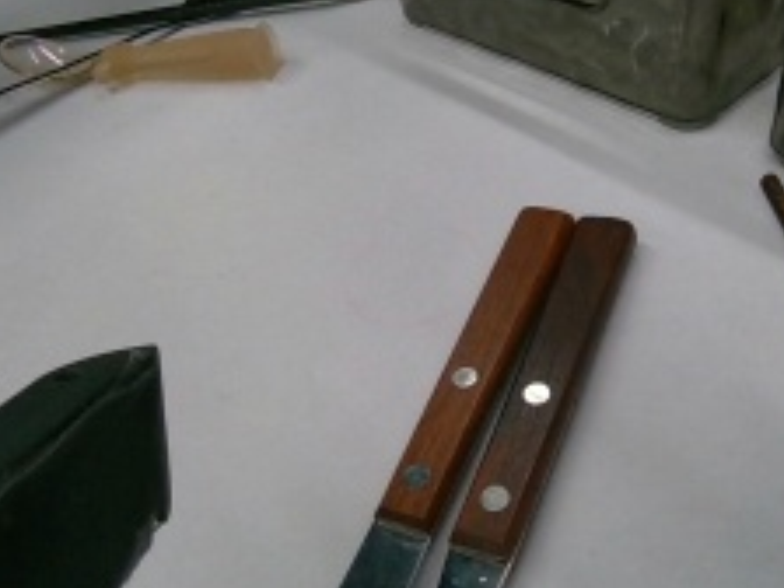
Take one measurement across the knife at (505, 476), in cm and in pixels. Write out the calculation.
True span ≈ 1.3 cm
Edge pixels: (481, 467), (540, 490)
Span in the image = √((540 − 481)² + (490 − 467)²) = 63 px
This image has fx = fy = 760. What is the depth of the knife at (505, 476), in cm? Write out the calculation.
Depth = focal length × true span / span in the image = 760 × 1.3 / 63 = 15.7 cm
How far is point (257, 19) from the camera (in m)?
0.35
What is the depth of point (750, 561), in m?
0.14
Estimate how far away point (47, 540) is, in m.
0.07
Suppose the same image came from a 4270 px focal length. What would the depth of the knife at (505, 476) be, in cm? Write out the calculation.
Depth = focal length × true span / span in the image = 4270 × 1.3 / 63 = 88.1 cm
